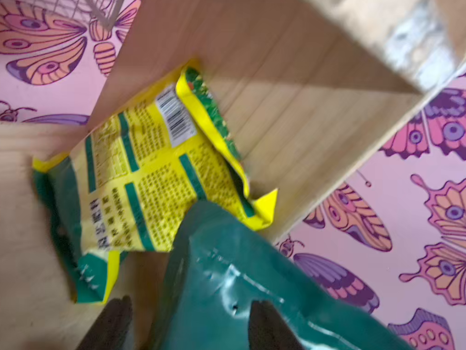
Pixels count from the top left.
<question>After a 0.04 m push forward along its pointing axis, is the end effector still shy of the yellow fertilizer bag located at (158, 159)? (yes/no)</question>
<answer>yes</answer>
<question>For alignment with the barcode located at (177, 118), how should the TCP move sideways and vertically in the tool frame?</question>
<answer>0.009 m left / 0.013 m up</answer>
<question>Is the yellow fertilizer bag located at the right of the gripper, in this picture? (yes/no)</question>
<answer>no</answer>
<question>How far forward is the barcode located at (177, 118), measured from the fingertips along where the gripper points?</question>
<answer>0.115 m</answer>
